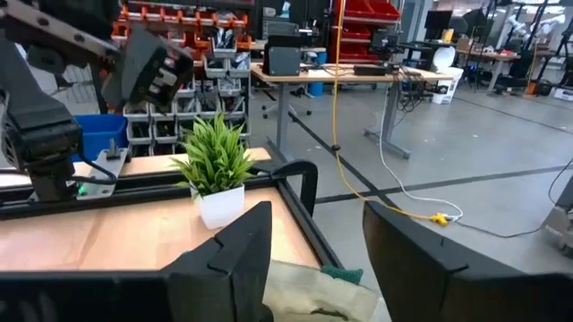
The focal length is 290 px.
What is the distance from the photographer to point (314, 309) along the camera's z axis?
0.629 ft

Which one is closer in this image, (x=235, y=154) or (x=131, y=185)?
(x=235, y=154)

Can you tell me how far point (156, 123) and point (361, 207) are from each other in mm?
1553

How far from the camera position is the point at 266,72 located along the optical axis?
2077 mm

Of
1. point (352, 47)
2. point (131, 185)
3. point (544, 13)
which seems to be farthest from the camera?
point (544, 13)

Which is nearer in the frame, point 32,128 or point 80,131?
point 32,128

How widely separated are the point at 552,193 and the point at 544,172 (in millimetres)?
461

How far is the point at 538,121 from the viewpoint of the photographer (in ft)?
13.63

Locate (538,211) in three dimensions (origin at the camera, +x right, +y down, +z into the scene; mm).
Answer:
(1832, 358, 2086)

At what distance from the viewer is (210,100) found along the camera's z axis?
2132mm

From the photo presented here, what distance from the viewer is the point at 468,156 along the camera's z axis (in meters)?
2.95

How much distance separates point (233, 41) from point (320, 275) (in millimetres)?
1999

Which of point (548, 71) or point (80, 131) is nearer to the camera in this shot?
point (80, 131)

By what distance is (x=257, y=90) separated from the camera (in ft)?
14.17

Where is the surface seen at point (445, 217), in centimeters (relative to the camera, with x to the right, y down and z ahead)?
(107.2, 37.6, 195.0)

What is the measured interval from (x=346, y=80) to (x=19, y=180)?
2057 mm

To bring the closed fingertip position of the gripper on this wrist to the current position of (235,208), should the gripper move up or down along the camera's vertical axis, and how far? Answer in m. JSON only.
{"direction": "down", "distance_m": 0.053}

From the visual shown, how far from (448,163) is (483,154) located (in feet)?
1.88

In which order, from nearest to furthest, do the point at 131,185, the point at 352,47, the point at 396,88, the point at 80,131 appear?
the point at 80,131
the point at 131,185
the point at 396,88
the point at 352,47

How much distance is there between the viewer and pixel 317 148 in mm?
2944

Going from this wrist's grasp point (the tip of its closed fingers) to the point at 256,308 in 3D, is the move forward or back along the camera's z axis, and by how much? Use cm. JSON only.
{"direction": "back", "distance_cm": 2.8}

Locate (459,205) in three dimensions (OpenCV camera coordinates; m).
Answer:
(1.276, 0.317, 2.127)

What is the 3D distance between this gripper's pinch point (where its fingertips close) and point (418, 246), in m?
0.05

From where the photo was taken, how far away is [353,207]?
80.64 inches

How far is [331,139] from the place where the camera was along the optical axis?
316.3 centimetres

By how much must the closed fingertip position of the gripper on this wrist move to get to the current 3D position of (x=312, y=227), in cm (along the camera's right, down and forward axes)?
(2.8, 8.0, 32.8)
